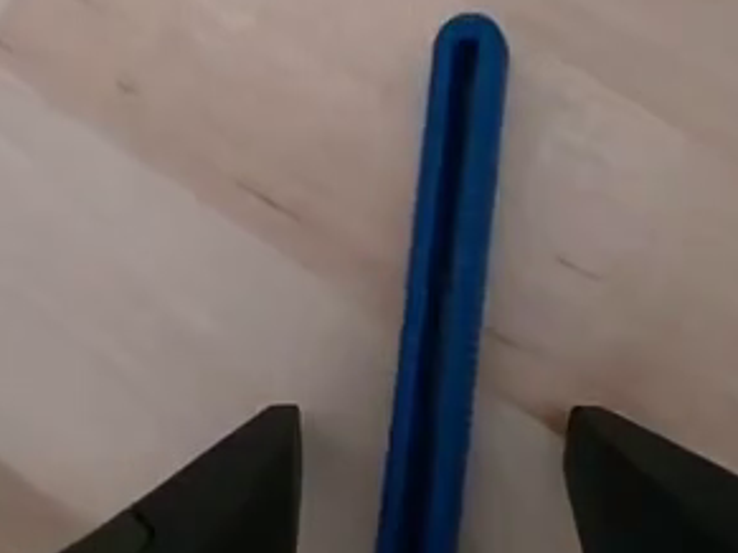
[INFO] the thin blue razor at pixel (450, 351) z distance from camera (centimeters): 11
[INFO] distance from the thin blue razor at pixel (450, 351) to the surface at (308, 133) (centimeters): 4
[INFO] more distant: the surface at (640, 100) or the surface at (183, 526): surface at (640, 100)
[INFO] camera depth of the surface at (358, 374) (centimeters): 11
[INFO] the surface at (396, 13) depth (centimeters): 12
